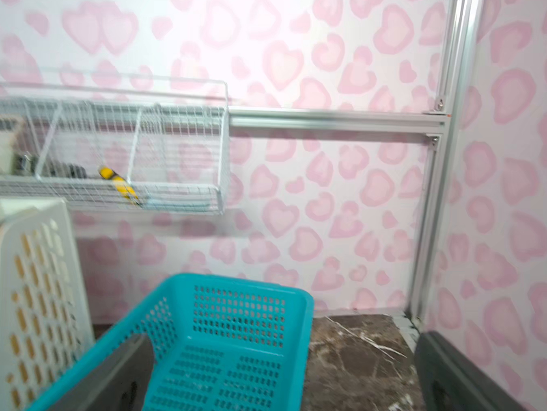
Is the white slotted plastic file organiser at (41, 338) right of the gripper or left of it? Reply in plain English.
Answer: In this image, the white slotted plastic file organiser at (41, 338) sits on the gripper's left.
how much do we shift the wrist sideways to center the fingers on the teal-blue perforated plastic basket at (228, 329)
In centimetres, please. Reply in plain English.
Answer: The lateral move that lines the hand up with the teal-blue perforated plastic basket at (228, 329) is 9.4 centimetres to the left.
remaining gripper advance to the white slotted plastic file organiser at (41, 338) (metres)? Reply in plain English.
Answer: Along the tool axis, the white slotted plastic file organiser at (41, 338) sits beyond the tool tip by 0.135 metres.
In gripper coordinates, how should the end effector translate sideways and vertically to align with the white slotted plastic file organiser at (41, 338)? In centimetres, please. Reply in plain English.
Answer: To center the white slotted plastic file organiser at (41, 338) on the tool axis, the gripper moves 26.1 centimetres to the left and 17.4 centimetres down.
